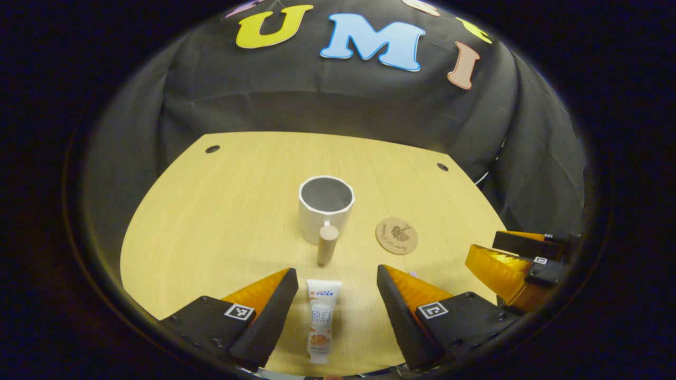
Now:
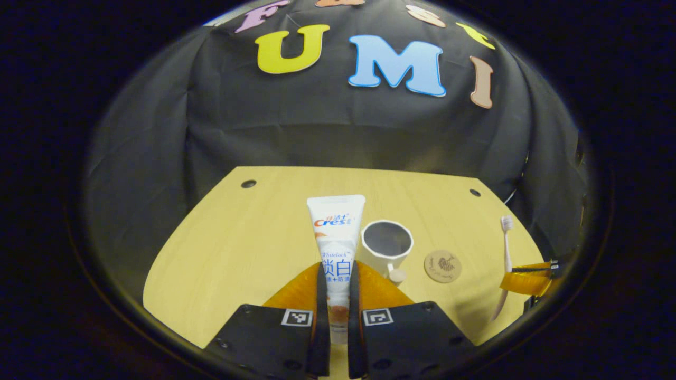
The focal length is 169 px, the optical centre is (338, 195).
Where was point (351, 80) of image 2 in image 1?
[323, 52]
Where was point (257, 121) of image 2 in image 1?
[227, 91]
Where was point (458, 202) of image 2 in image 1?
[423, 174]
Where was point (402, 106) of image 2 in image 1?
[372, 77]
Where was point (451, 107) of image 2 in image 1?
[425, 83]
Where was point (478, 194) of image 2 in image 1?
[446, 169]
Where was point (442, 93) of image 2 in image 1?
[416, 68]
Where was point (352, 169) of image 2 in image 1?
[315, 135]
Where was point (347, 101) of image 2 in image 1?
[317, 70]
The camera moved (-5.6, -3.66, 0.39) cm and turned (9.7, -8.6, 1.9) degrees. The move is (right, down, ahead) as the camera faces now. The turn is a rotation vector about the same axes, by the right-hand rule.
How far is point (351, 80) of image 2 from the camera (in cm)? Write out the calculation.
Match in image 1: (323, 52)
Lens distortion: too large to triangulate
Depth by eye: about 47.0 cm
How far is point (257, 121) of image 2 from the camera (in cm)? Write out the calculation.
Match in image 1: (227, 91)
Lens distortion: too large to triangulate
Depth by eye: about 58.7 cm
